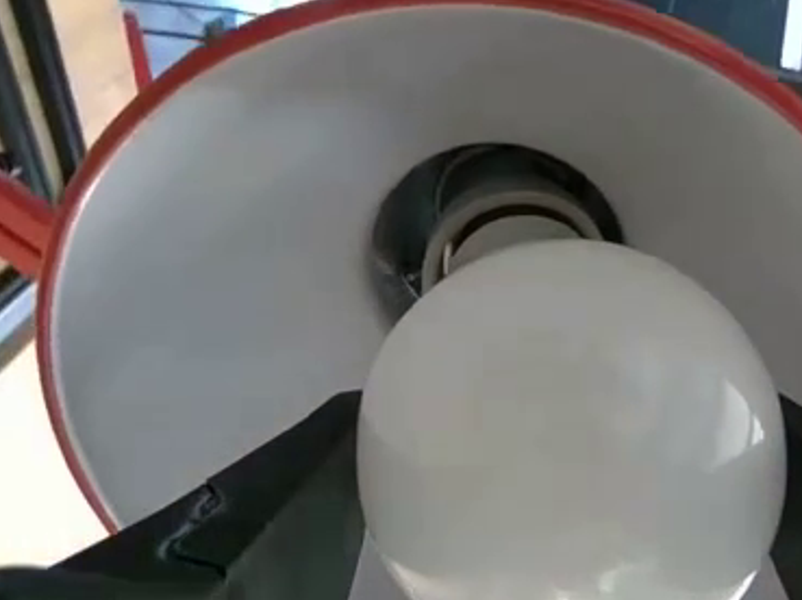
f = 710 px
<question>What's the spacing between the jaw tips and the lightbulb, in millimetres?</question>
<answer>Close to 27 millimeters.</answer>
